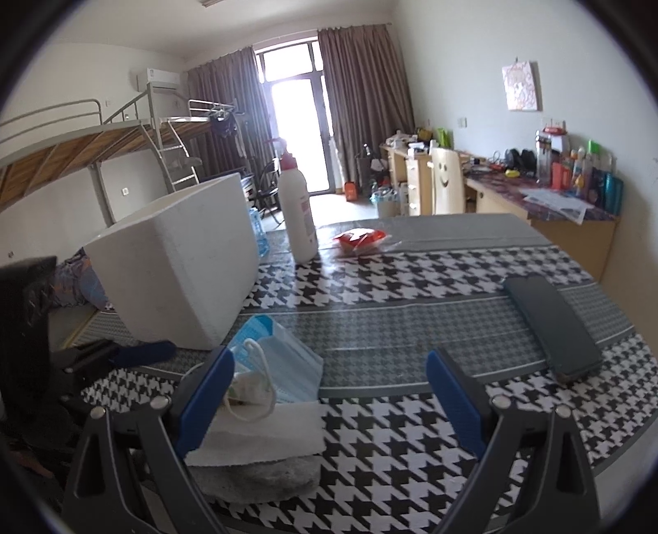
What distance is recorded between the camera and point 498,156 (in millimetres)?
1205

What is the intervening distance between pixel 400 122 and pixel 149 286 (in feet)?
12.50

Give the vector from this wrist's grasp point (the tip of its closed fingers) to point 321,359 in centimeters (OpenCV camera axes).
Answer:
(-0.9, 3.4, 8.7)

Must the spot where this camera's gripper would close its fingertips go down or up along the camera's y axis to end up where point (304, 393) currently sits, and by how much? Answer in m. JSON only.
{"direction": "down", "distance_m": 0.049}

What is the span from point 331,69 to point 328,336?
3.90 m

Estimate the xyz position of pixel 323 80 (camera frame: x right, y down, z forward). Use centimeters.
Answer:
(-9.6, -296.2, 286.9)

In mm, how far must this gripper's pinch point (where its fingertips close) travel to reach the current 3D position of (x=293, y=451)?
81

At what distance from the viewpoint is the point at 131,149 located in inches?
72.38

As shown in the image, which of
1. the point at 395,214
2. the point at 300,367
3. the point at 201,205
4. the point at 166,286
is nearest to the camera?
the point at 300,367

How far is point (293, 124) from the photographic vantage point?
10.743ft

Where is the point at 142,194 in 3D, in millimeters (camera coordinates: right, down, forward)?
(-2269, -1044, 2305)

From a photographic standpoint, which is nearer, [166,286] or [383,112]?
[166,286]

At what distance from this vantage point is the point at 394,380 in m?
0.20

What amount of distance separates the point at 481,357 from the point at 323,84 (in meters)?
4.03

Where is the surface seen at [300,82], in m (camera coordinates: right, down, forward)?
(-0.449, -2.968, 2.904)

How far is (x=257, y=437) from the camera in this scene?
0.13 meters

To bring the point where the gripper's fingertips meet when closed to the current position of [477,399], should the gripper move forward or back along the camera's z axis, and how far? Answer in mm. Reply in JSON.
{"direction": "back", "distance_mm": 62}

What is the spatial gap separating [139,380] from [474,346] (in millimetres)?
371

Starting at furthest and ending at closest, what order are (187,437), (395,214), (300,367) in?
(395,214) > (300,367) > (187,437)

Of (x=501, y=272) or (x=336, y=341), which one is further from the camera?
(x=501, y=272)

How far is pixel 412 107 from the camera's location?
2.85m

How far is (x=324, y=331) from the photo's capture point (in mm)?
262

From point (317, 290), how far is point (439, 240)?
232 mm

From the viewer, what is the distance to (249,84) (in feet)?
9.09

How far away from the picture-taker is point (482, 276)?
0.972 ft

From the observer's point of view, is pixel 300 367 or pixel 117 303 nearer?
pixel 300 367

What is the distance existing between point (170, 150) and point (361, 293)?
6.974ft
